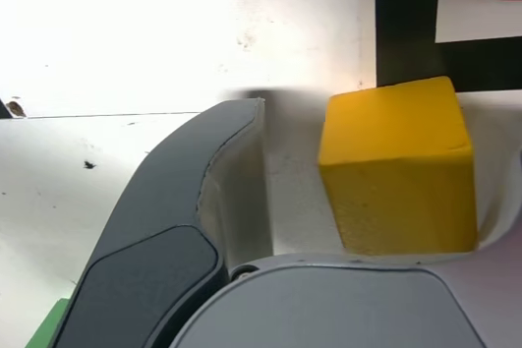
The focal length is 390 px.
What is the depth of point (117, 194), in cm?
20.1
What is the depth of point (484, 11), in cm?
11.2
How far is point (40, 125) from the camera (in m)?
0.184
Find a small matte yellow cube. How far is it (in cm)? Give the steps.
Position in the image: (396, 169)
Edges: (321, 171), (472, 163)
Size in pixels = sqrt((472 - 321)^2 + (171 - 163)^2) = 151 px
Real size ≈ 3.8 cm
Depth = focal length * real size / size in pixels = 390 * 3.8 / 151 = 9.8 cm
